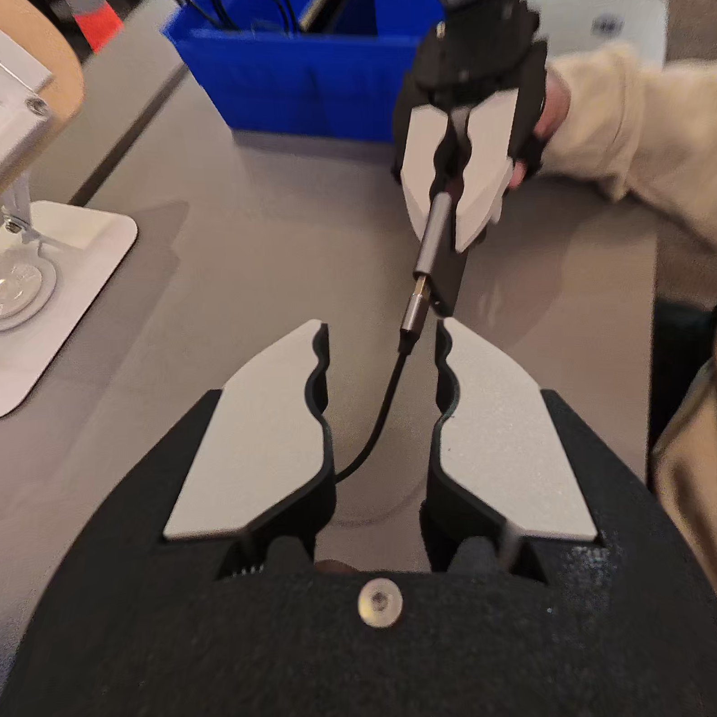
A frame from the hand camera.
i need the depth for point (584, 258)
A: 30 centimeters
B: 135 centimeters
C: 63 centimeters

A: 30 centimeters

What is the depth value of point (586, 172)?
A: 60 centimeters
B: 14 centimeters
C: 29 centimeters

C: 29 centimeters

What's the camera depth reading for point (571, 142)?
A: 27 centimeters
B: 15 centimeters

A: 27 centimeters

